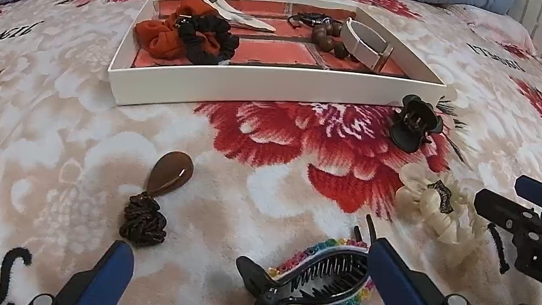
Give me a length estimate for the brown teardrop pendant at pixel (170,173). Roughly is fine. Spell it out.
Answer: three centimetres
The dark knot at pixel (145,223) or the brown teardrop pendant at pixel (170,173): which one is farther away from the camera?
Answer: the brown teardrop pendant
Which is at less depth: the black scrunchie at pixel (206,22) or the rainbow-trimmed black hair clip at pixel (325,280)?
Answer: the rainbow-trimmed black hair clip
